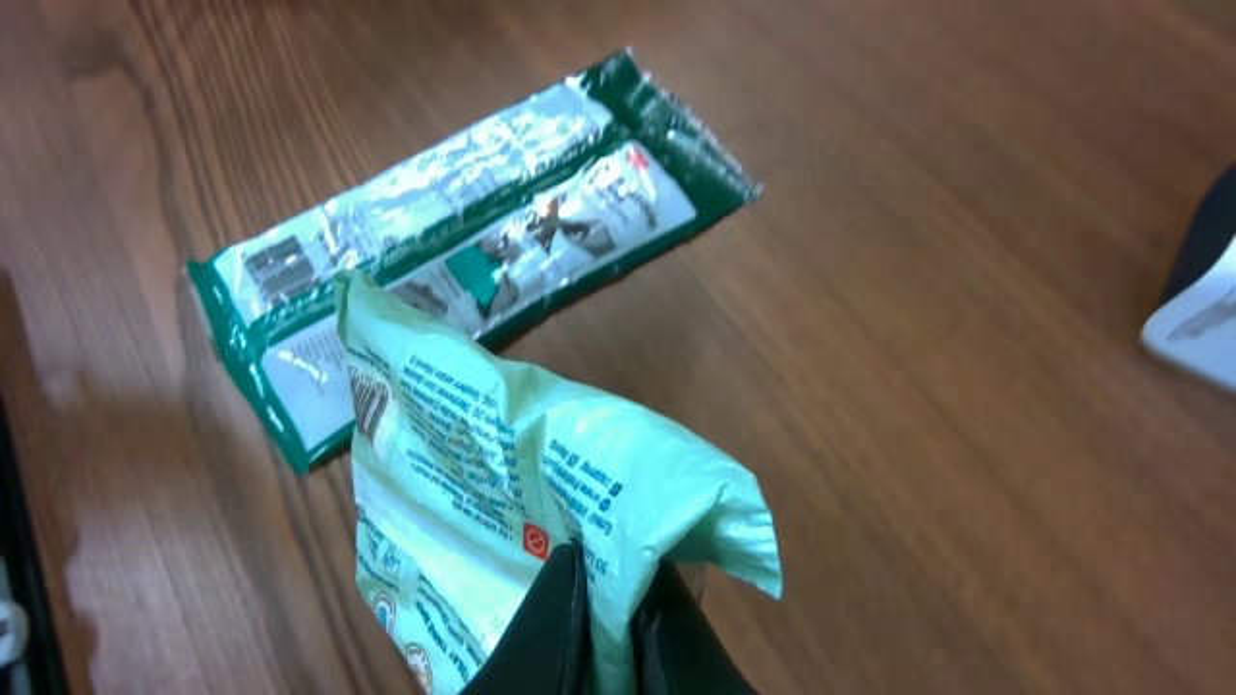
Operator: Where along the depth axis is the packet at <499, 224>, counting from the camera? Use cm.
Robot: 34.9 centimeters
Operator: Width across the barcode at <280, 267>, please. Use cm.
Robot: 3.0 centimeters
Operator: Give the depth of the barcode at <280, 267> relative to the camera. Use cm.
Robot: 34.0 centimeters
